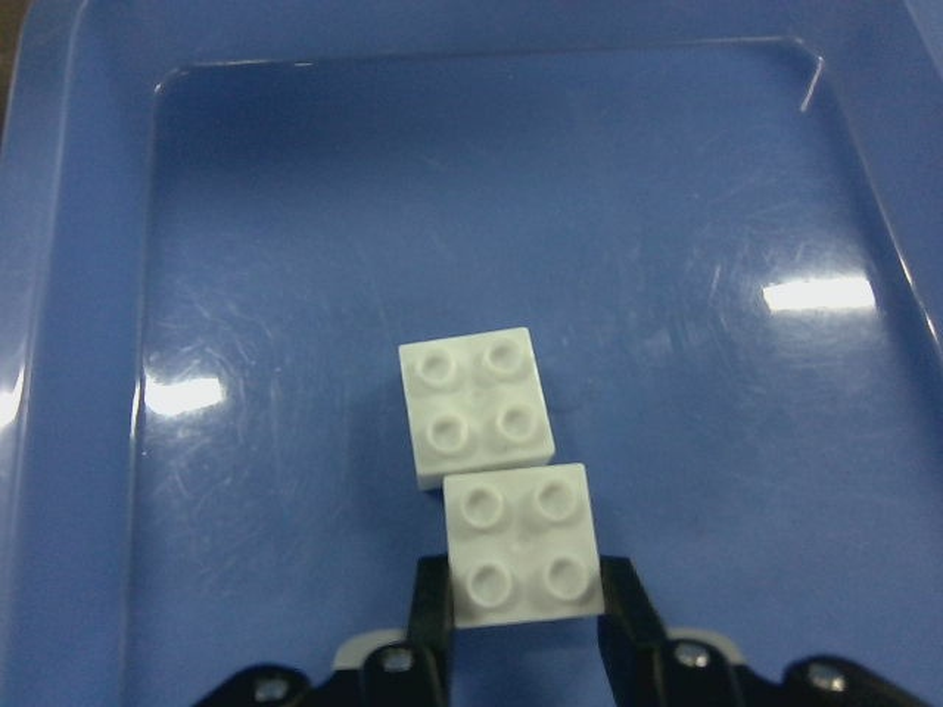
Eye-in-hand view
Prompt: Tell me the gap between the fingertips and the block at <522, 536>. Tell me briefly.
Response: Around 2.6 cm to the block at <522, 536>.

